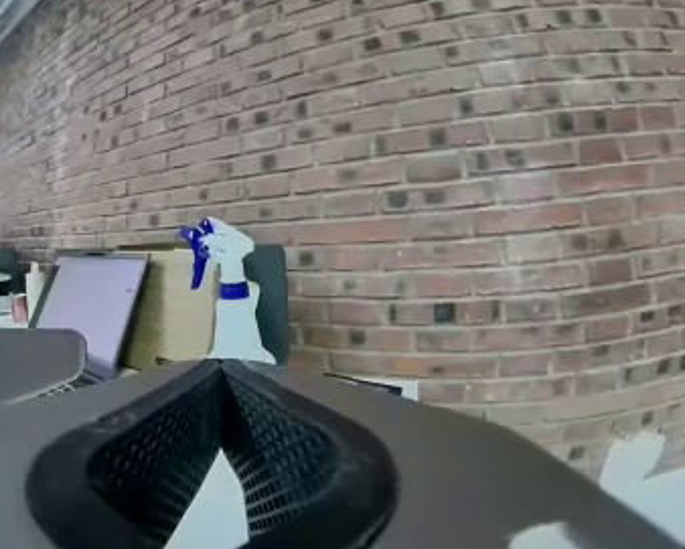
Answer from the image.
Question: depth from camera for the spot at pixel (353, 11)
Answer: About 0.567 m from the camera.

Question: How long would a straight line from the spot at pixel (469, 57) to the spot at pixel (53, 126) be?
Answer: Close to 1.452 m.

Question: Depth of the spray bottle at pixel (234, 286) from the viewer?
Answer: It's 0.308 m away.

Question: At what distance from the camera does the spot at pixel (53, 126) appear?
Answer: 0.758 m.

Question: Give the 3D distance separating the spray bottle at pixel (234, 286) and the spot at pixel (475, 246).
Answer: Approximately 0.504 m.

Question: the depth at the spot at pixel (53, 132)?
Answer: 0.763 m or so.

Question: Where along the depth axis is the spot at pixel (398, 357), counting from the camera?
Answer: The camera is 0.702 m from the spot at pixel (398, 357).

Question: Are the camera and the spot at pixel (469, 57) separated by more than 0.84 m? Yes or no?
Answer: no

